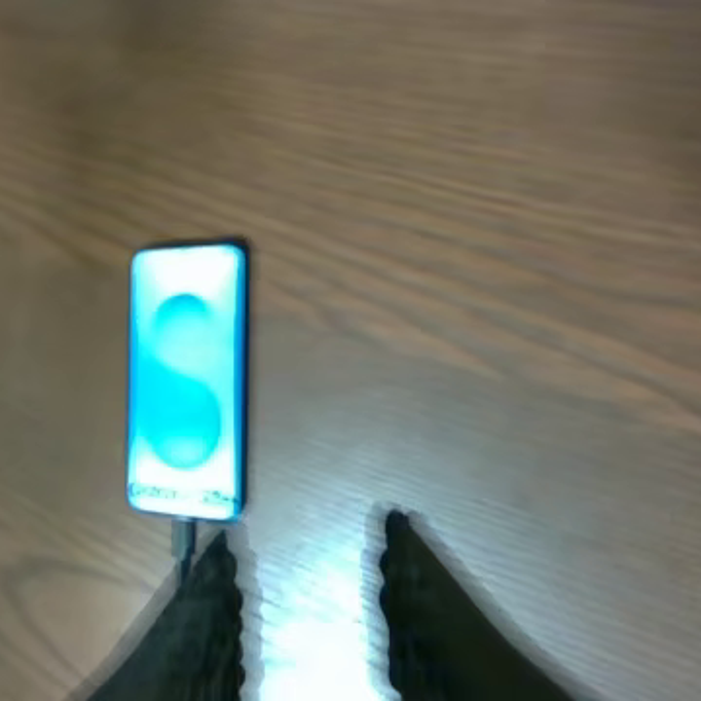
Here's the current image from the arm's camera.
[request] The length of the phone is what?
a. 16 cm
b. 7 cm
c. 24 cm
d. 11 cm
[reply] a
